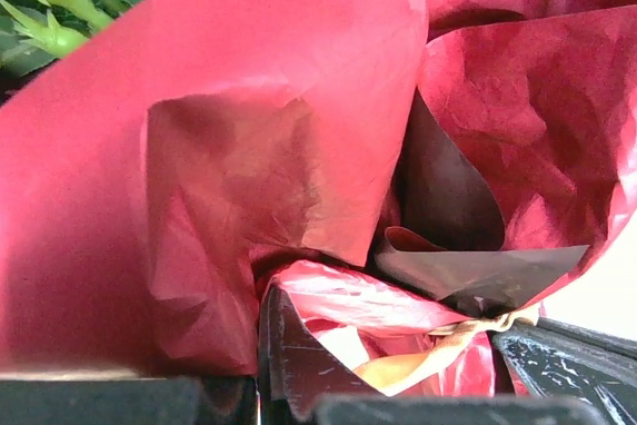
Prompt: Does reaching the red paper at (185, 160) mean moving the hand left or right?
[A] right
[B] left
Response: [B]

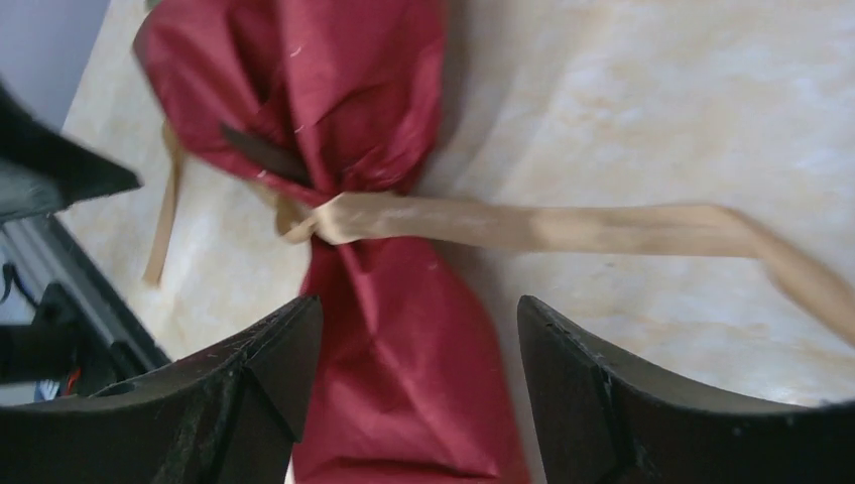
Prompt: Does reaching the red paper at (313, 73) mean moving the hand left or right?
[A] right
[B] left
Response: [B]

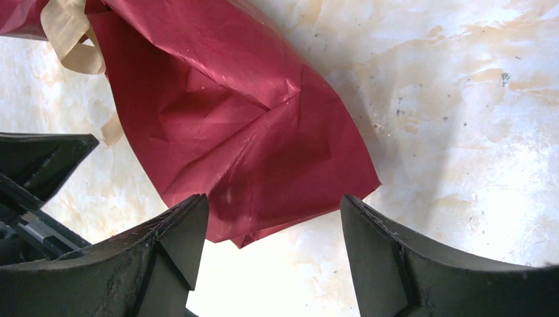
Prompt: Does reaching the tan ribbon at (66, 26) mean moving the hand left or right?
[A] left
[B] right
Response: [A]

